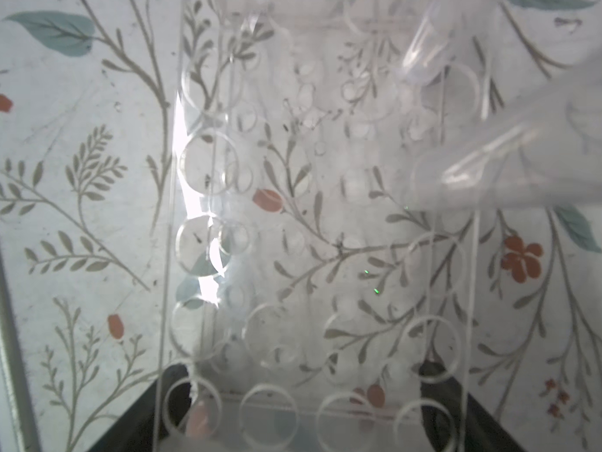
In camera coordinates, the surface at <304, 297> has a depth of 10 centimeters.
Measured in 3D, the distance from the surface at <140, 93> to the surface at <257, 398> is 11 centimeters.
The distance between the camera and the surface at <401, 36> comes out to 10 centimeters.
The surface at <140, 93> lies at roughly 11 centimeters from the camera.
The z-distance from the camera to the surface at <257, 398> is 11 centimeters.
